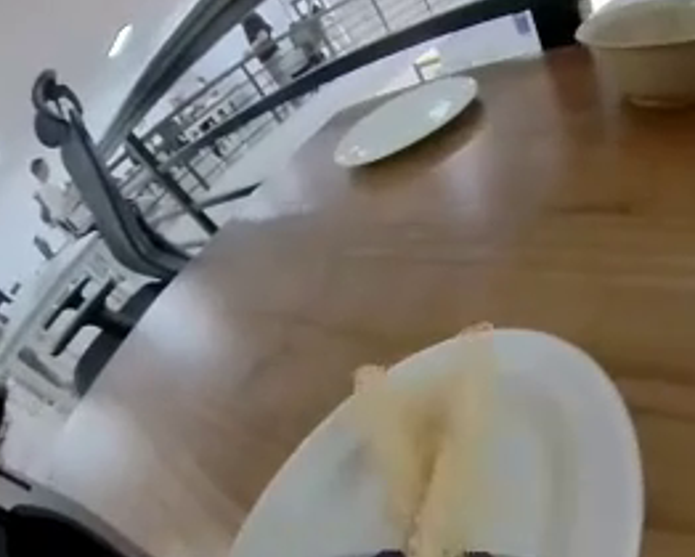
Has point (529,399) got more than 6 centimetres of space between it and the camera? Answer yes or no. yes
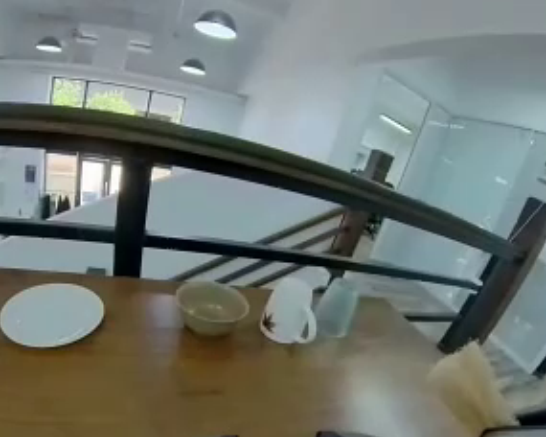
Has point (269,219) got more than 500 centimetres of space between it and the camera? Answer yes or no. no
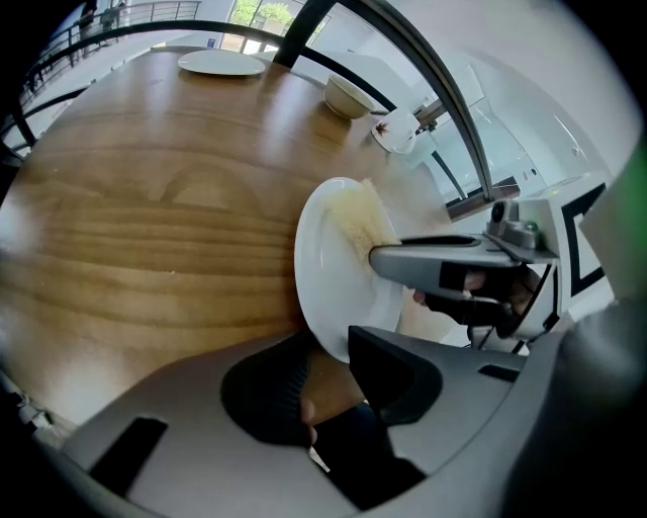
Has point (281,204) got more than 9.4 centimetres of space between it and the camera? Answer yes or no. yes
